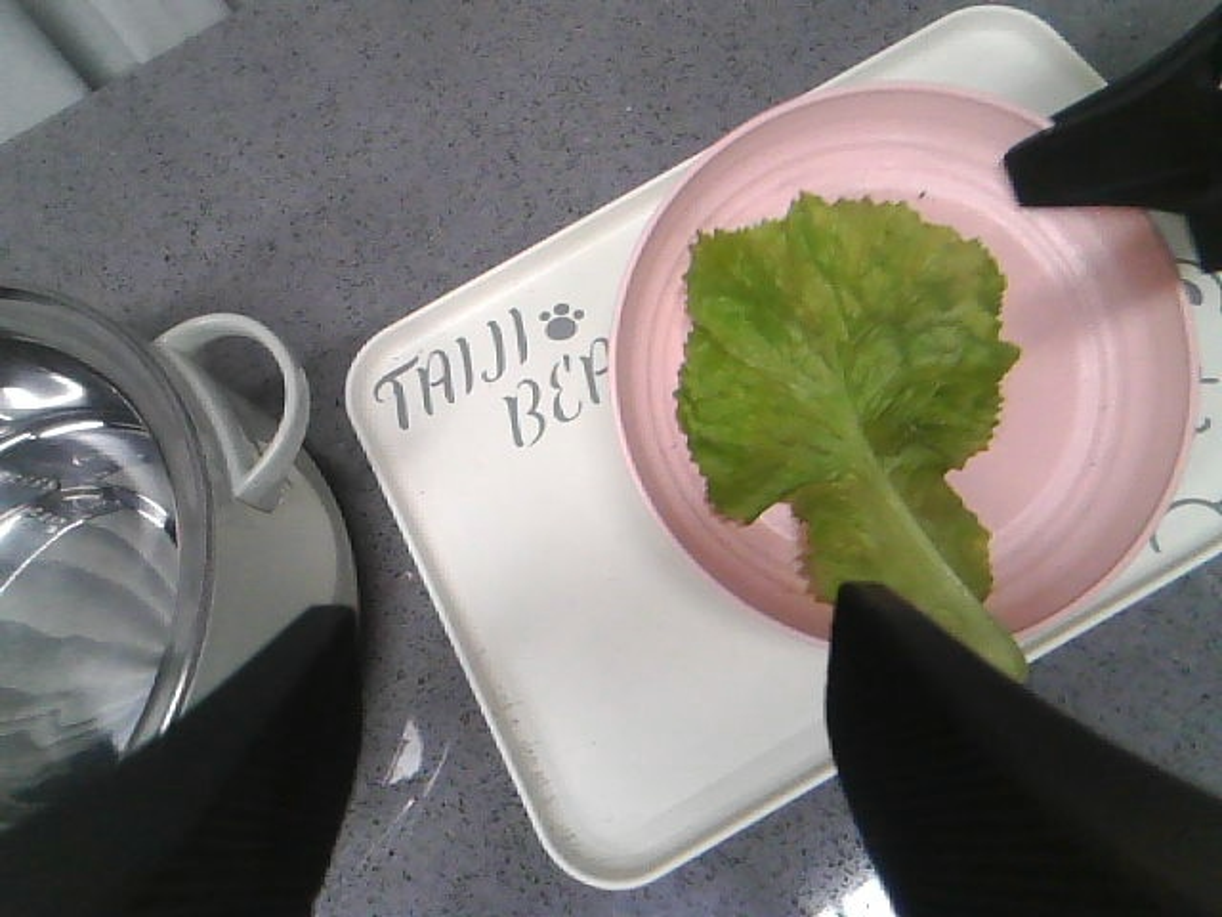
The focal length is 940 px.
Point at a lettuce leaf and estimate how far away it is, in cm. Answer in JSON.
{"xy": [846, 358], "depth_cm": 32.8}
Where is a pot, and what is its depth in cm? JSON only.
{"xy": [146, 558], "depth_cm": 40.7}
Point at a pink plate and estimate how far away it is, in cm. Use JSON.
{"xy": [1072, 488], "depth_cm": 35.4}
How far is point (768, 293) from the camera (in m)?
0.340
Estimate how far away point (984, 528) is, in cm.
34.2
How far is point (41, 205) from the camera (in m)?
0.541
